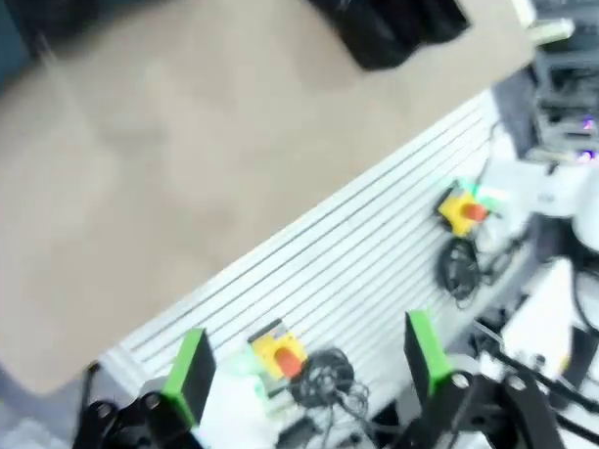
<question>How far is pixel (118, 327) from where the picture was taken (inches)?</question>
<answer>15.9</answer>
<question>What is the depth value of pixel (313, 253) (inches)?</question>
<answer>26.1</answer>
<question>Work out how far pixel (570, 120) is from pixel (313, 253). (in inches)</question>
<answer>98.5</answer>
<question>Tell me which of pixel (378, 275) and pixel (570, 120) sits nearer to the lens.</question>
<answer>pixel (378, 275)</answer>
<question>In this picture, how far from the camera is pixel (492, 220) (inches)?</question>
<answer>31.7</answer>
